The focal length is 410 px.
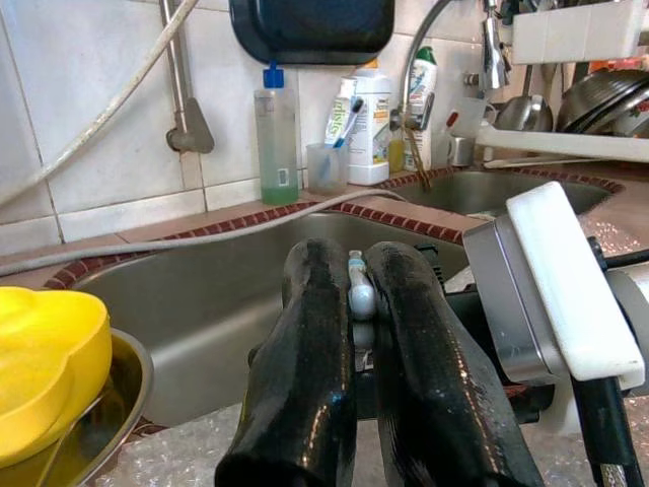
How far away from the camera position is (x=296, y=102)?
694 millimetres

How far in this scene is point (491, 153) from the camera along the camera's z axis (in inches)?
37.55

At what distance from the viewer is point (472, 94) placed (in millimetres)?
988

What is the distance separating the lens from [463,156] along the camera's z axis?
36.96 inches

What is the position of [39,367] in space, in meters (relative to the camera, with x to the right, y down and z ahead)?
(-0.174, 0.075, 0.244)

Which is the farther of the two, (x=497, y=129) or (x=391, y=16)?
(x=497, y=129)

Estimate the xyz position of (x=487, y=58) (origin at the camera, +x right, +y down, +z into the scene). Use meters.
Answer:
(0.334, -0.390, 0.862)

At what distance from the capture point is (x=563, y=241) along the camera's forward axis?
0.099m

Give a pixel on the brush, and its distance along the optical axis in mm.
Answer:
(360, 293), 87 mm

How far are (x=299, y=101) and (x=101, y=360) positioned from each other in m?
0.572

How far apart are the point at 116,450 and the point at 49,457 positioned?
0.056m

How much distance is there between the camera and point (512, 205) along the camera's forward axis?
10.8 centimetres

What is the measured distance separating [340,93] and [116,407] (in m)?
0.596

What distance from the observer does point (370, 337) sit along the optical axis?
0.089 m

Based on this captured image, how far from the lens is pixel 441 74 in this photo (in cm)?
89.3

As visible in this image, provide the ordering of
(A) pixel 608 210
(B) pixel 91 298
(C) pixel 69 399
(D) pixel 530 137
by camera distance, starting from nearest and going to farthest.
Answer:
1. (C) pixel 69 399
2. (B) pixel 91 298
3. (A) pixel 608 210
4. (D) pixel 530 137

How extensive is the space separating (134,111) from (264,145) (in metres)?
0.180
